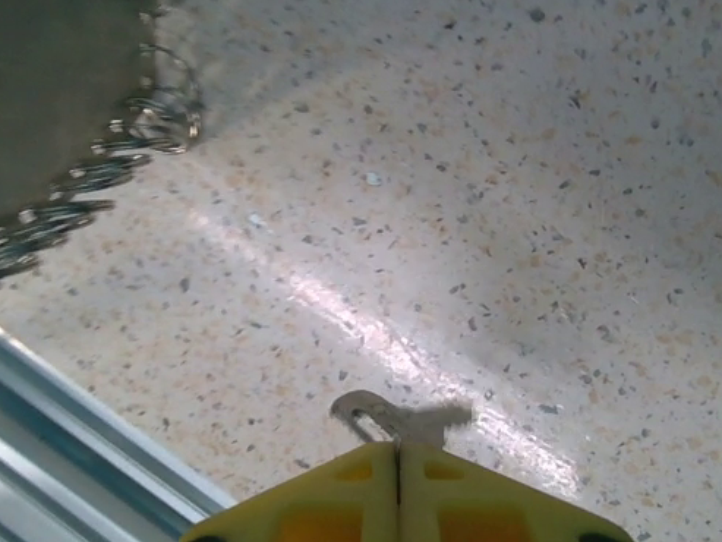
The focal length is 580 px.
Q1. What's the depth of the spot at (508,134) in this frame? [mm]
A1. 155

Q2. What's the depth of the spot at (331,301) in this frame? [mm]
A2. 182

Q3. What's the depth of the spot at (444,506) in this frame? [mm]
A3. 71

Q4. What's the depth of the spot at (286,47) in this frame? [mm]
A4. 168

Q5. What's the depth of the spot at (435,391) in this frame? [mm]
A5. 178

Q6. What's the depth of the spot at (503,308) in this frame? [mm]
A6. 166

